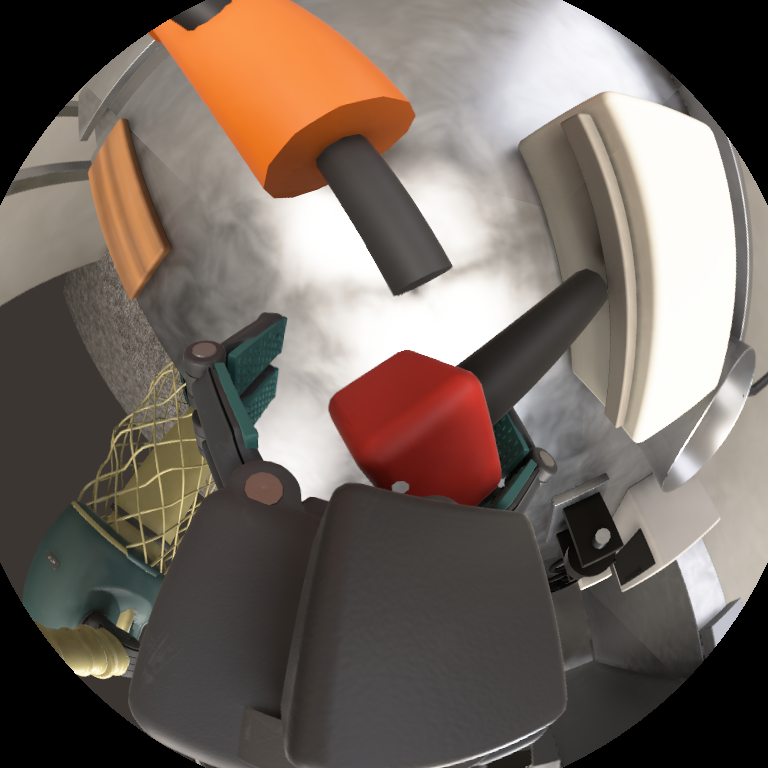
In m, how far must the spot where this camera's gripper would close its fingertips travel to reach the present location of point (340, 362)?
0.111

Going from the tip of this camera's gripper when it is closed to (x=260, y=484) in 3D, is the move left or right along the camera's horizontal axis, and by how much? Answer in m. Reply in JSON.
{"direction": "left", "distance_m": 0.023}

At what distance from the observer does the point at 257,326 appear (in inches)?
3.80

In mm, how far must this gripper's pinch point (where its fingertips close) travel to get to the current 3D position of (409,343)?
99

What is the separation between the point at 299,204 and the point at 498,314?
0.192 metres

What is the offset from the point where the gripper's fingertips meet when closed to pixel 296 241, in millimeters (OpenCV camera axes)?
(-70, -122, 43)

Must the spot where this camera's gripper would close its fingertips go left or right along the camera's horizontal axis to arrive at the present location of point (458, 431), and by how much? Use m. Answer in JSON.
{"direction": "right", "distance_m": 0.020}

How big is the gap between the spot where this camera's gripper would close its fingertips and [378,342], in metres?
0.098

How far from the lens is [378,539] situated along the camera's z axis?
0.076 feet

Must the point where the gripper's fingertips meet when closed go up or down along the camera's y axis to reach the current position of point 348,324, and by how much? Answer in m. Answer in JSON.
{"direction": "up", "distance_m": 0.057}

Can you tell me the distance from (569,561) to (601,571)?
2.74 inches

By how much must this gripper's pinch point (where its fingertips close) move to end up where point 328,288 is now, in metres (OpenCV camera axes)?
(-0.044, -0.085, 0.064)

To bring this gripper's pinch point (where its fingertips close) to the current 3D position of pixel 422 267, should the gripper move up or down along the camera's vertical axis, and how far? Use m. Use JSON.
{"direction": "up", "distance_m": 0.044}

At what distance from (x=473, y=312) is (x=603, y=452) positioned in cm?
33.4

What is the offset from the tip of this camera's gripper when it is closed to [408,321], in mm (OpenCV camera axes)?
(23, -58, 76)

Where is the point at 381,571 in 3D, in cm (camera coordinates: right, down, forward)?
(0.0, 1.8, 2.0)

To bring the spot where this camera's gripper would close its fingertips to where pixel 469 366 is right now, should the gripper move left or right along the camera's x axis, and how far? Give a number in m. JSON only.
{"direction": "right", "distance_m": 0.031}

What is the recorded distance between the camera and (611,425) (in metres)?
0.261

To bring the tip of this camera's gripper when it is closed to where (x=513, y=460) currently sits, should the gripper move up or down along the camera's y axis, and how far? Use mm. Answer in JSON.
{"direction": "down", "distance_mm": 28}

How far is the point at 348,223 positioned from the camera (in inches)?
6.72
